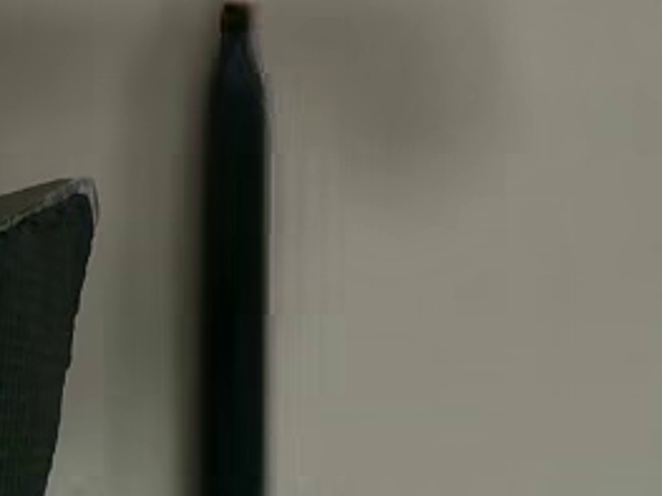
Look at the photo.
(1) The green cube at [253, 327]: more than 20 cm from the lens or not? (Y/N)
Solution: not in frame
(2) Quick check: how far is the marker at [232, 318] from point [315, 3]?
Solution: approximately 5 cm
